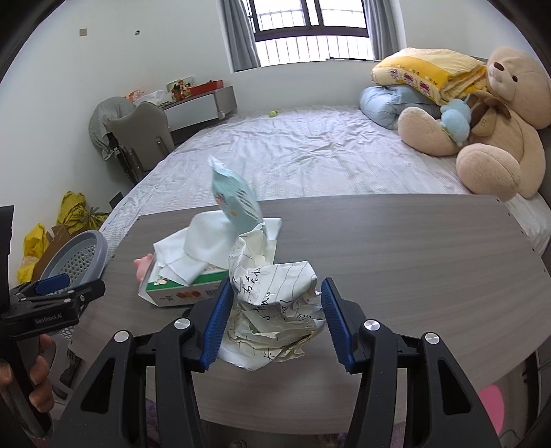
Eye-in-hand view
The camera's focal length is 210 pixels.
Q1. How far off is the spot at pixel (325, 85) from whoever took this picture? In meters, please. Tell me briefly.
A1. The depth of the spot at pixel (325, 85) is 1.329 meters.

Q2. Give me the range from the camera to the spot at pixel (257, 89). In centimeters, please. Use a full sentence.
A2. From the viewpoint of this photo, the spot at pixel (257, 89) is 140.7 centimeters away.

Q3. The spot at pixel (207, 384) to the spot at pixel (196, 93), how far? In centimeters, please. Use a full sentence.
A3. The distance of the spot at pixel (207, 384) from the spot at pixel (196, 93) is about 171.6 centimeters.

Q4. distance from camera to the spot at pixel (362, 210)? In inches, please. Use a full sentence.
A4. Measured from the camera, the spot at pixel (362, 210) is 11.4 inches away.

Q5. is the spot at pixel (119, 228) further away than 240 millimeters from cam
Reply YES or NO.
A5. YES

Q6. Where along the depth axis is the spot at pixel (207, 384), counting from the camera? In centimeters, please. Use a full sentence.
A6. The estimated depth of the spot at pixel (207, 384) from the camera is 15.0 centimeters.

